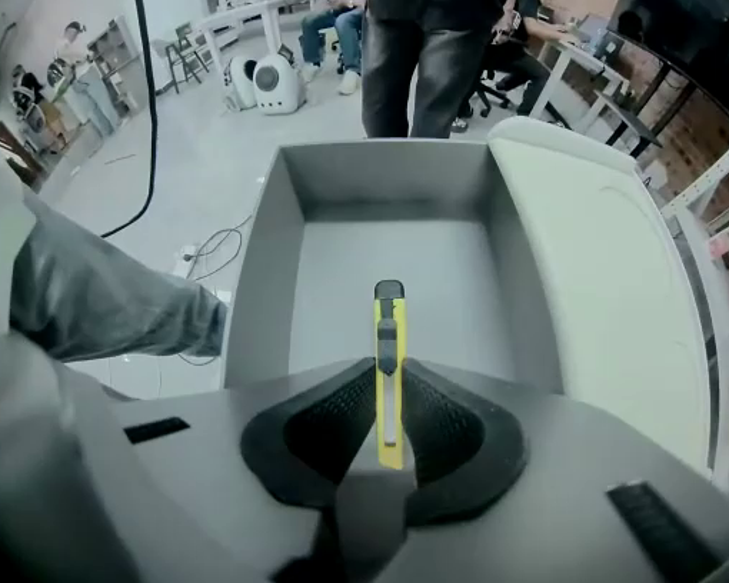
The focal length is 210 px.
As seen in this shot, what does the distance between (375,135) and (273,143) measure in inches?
31.92

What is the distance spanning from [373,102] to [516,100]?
1.863 metres

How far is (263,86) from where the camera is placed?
3.300 feet

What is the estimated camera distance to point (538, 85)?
785 mm

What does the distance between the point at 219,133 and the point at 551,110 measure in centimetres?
310.7

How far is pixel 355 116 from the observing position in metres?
1.204

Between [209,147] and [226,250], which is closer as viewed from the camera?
[226,250]

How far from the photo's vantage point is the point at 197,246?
968mm

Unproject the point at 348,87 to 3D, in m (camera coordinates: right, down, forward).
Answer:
(-0.177, -1.562, 1.247)

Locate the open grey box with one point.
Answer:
[386, 266]

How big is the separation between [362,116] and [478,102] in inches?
53.91

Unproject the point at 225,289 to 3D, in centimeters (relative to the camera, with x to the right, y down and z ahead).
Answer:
(-62.2, 0.4, 89.8)

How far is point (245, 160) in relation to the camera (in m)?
1.117

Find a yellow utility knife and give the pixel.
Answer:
(386, 362)

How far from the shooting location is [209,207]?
103.1 centimetres

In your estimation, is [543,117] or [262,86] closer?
[262,86]

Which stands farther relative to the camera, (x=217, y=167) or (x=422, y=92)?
(x=217, y=167)

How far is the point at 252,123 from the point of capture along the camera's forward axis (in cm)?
123.3

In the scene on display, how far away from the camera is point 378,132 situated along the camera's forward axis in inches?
28.39
